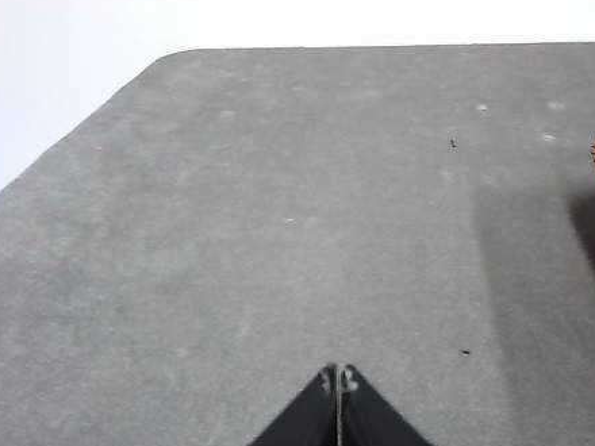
What's the camera's distance to the spot at (3, 202)?
approx. 468 mm
How far back is the spot at (227, 16) relative to the spot at (210, 118), as seen by the camera?
approx. 164 mm
how far is the spot at (3, 202) from the spot at (214, 107) in real life
approx. 218 mm
quick check: the spot at (327, 254) or the spot at (214, 107) closer to cam?
the spot at (327, 254)
What's the camera depth reading for the spot at (10, 260)?
approx. 399 mm
